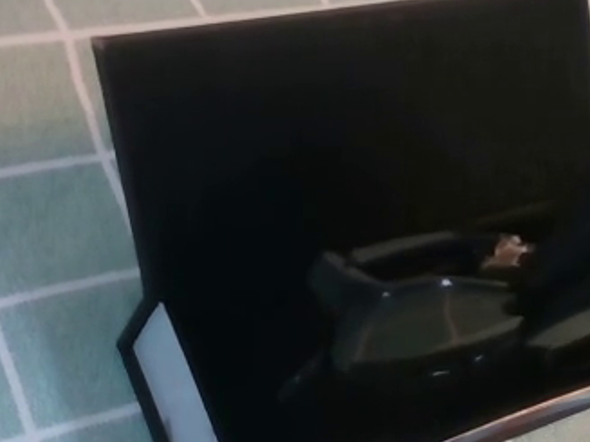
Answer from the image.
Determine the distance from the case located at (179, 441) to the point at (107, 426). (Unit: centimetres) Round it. 2 centimetres
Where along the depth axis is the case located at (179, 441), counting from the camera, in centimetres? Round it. 30 centimetres
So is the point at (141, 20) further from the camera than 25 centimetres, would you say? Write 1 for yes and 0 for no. 1
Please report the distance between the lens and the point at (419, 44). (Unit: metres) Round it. 0.32 metres
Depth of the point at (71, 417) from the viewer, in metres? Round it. 0.30 metres
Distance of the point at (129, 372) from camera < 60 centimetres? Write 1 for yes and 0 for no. 1
